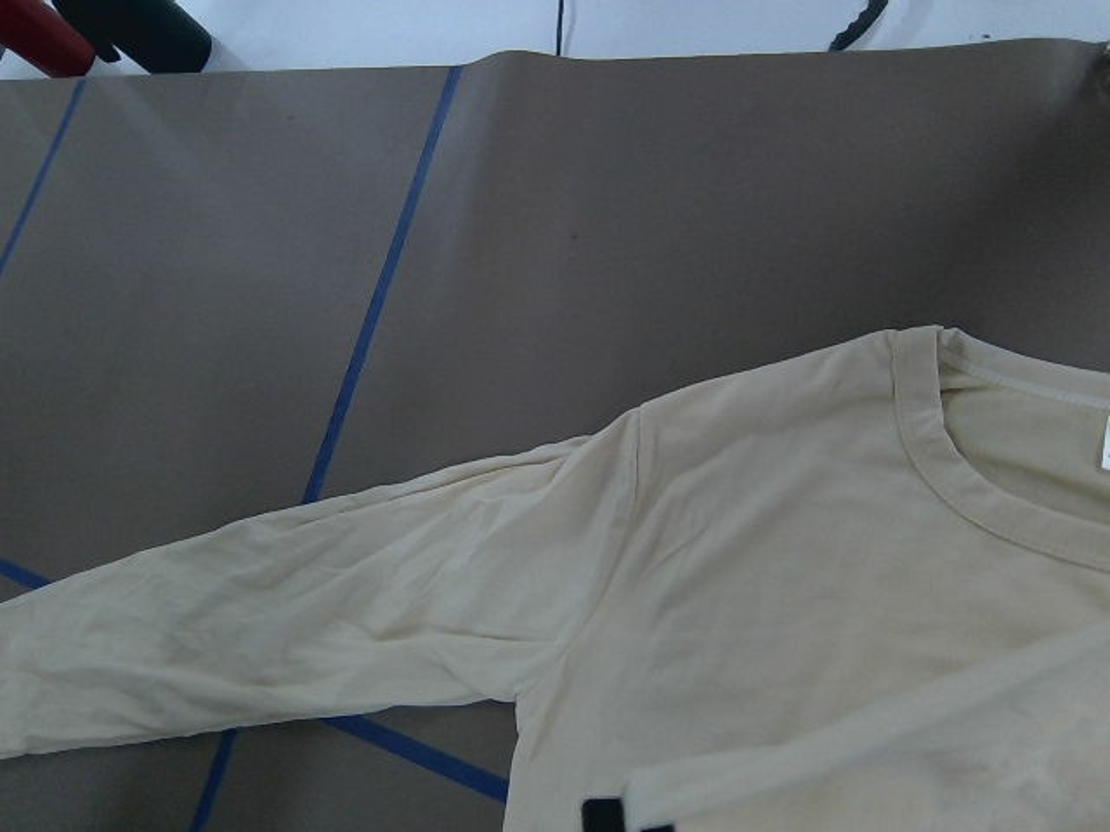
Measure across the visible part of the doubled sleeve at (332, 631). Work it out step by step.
True size ≈ 12.1 cm
Edges: (297, 508), (355, 712)
Apparent size = √((355 − 297)² + (712 − 508)²) = 212 px
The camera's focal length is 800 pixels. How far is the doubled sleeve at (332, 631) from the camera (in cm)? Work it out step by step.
Distance from the camera = focal length × true size / apparent size = 800 × 12.1 / 212 = 45.7 cm
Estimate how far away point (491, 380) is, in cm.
44.5
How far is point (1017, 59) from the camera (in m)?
0.379
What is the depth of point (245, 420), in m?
0.508
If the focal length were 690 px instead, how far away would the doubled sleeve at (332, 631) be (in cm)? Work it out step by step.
Distance from the camera = focal length × true size / apparent size = 690 × 12.1 / 212 = 39.4 cm
